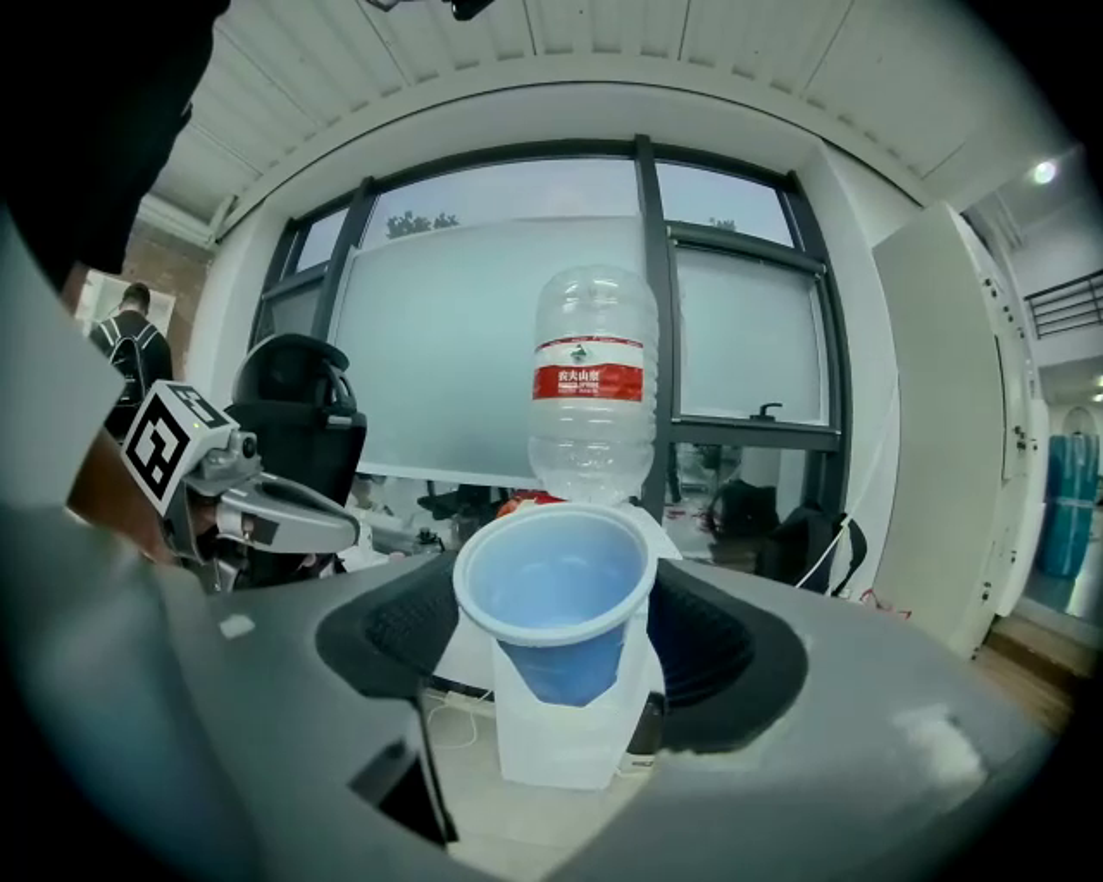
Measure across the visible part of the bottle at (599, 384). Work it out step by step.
True span: about 19.9 cm
Edge pixels: (534, 381), (655, 387)
Apparent span = sqrt((655 - 534)^2 + (387 - 381)^2) = 121 px
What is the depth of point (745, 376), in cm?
86.2
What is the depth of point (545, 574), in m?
0.104
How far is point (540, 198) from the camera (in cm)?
95.9
